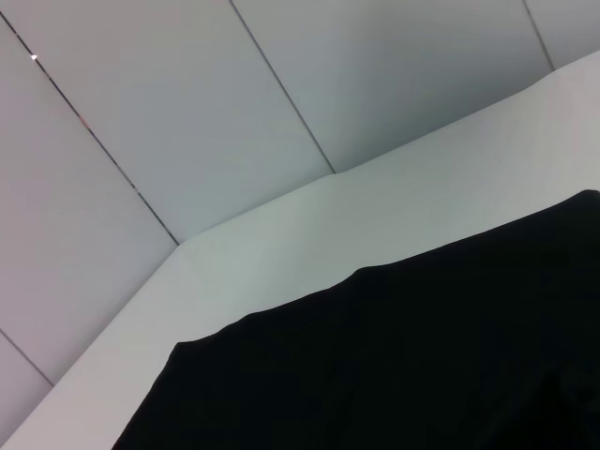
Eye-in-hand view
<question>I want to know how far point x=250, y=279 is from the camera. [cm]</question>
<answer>83.1 centimeters.</answer>
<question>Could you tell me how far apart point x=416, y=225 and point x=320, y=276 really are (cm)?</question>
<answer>13.4 centimeters.</answer>
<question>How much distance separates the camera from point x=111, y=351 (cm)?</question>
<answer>93.2 centimeters.</answer>
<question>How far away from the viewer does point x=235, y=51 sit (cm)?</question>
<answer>95.2 centimeters.</answer>
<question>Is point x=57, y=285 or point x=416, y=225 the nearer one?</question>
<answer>Point x=416, y=225.</answer>
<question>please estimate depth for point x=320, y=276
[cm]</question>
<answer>70.4 centimeters.</answer>
